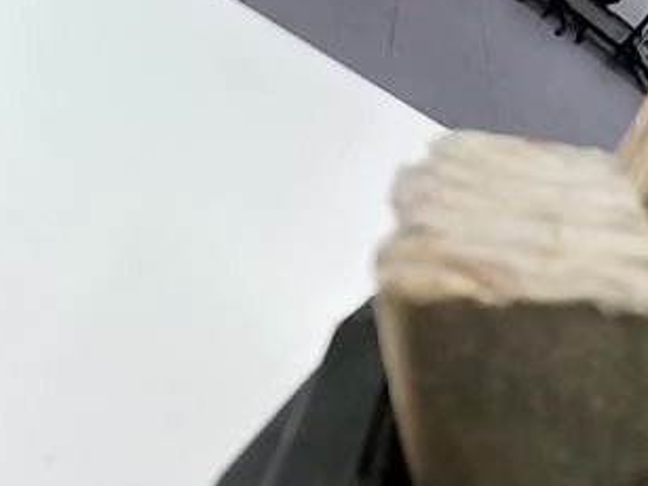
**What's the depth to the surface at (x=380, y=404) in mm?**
The surface at (x=380, y=404) sits about 61 mm away.

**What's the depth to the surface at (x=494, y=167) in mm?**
The surface at (x=494, y=167) sits about 67 mm away.

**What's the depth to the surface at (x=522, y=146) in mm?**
The surface at (x=522, y=146) sits about 72 mm away.

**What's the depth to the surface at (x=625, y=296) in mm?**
The surface at (x=625, y=296) sits about 48 mm away.

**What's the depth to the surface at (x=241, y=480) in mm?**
The surface at (x=241, y=480) sits about 59 mm away.

